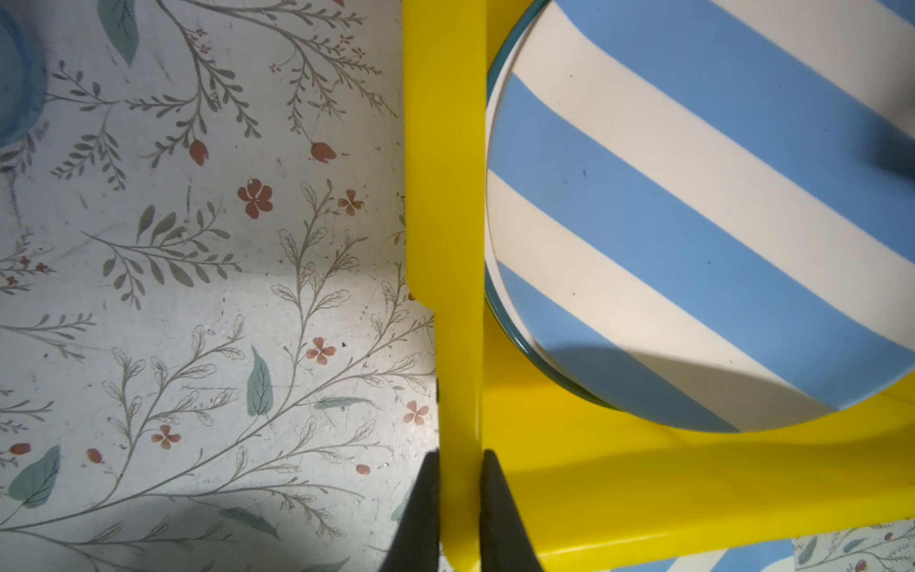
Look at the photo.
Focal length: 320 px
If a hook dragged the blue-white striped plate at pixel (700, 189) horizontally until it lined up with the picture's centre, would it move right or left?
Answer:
Left.
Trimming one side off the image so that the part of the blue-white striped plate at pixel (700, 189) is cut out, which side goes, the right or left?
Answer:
Right.
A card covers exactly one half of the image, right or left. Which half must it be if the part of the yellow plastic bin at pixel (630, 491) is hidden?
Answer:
Right.
